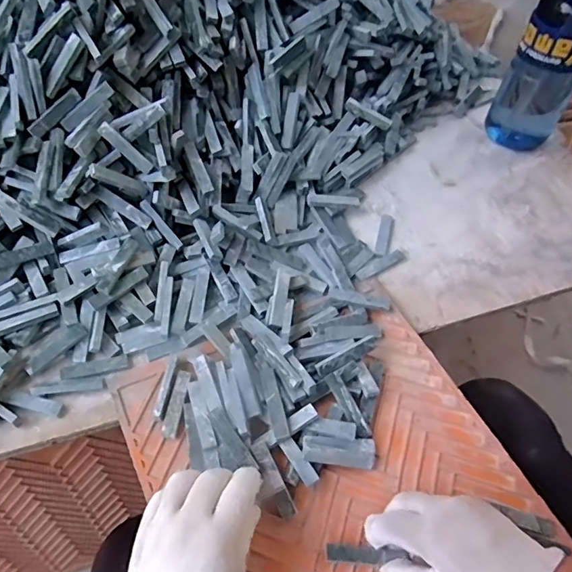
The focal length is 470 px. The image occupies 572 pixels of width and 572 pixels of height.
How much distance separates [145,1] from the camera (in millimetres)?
482

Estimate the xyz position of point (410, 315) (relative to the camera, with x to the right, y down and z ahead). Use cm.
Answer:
(12.9, 3.3, 50.1)

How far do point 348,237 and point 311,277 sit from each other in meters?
0.081

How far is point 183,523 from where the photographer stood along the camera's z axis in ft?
0.947

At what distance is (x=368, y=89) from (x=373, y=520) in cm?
50.7

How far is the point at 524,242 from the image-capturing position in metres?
0.562

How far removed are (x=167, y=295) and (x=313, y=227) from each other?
0.182 m

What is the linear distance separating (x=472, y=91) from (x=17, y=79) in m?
0.557

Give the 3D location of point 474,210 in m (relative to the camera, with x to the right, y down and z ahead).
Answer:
(0.221, -0.088, 0.582)

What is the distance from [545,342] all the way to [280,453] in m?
0.842

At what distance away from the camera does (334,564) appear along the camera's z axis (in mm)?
351

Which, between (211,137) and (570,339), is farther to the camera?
(570,339)

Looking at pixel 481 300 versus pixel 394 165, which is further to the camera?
pixel 394 165

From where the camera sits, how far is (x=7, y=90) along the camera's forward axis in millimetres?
453

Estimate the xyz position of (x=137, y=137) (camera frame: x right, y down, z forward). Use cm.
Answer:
(-15.3, -15.0, 48.7)

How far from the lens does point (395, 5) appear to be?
0.629 m

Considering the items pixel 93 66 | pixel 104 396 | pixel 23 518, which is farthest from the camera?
pixel 23 518

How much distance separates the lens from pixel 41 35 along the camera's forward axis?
43.8 centimetres

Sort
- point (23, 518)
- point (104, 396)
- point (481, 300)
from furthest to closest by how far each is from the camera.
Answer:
1. point (23, 518)
2. point (481, 300)
3. point (104, 396)

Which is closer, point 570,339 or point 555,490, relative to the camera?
point 555,490

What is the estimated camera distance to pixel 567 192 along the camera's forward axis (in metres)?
0.619

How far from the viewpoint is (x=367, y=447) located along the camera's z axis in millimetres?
398

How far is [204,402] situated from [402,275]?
0.257m
